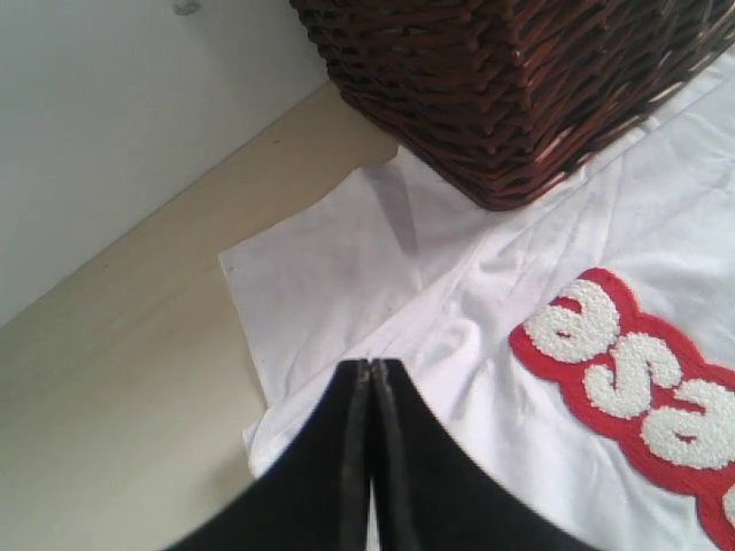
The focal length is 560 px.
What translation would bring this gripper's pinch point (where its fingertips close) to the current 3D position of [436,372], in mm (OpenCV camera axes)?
(38, 36, 195)

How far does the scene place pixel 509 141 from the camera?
31.9cm

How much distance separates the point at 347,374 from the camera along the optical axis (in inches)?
4.18

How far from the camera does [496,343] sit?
31.4 centimetres

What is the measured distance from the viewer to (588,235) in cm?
33.6

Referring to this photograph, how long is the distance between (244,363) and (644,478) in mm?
243

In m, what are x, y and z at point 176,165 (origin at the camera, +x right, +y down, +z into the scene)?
(-0.163, -0.073, 0.490)

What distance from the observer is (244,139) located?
1.673 feet

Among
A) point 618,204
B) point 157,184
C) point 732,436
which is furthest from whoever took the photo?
point 157,184

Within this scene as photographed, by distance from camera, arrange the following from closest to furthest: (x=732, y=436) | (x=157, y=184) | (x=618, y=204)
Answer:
1. (x=732, y=436)
2. (x=618, y=204)
3. (x=157, y=184)

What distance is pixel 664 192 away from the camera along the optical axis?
1.090 ft

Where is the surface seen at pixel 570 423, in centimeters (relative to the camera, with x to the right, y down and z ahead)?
(10.1, 8.5, 28.0)

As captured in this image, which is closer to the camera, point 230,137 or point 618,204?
point 618,204

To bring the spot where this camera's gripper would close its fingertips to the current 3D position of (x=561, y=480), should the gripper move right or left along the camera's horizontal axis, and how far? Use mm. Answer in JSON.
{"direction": "right", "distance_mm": 90}

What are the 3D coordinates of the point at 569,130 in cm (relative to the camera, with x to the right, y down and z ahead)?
(12.1, -7.1, 33.7)

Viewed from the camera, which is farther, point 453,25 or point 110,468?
point 110,468

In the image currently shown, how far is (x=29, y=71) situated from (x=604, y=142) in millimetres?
383

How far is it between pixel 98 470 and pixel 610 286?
1.112ft

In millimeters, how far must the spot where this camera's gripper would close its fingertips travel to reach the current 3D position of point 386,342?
218

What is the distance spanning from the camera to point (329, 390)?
100mm

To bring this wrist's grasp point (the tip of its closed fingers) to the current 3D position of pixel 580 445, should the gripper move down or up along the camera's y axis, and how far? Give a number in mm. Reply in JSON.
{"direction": "down", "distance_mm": 62}

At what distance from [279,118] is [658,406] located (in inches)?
14.91

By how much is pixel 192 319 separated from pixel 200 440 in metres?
0.094

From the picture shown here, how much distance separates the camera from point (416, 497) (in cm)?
6.9

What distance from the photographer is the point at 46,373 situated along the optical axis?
0.444m

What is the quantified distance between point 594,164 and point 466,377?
163 millimetres

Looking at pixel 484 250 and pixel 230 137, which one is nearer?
pixel 484 250
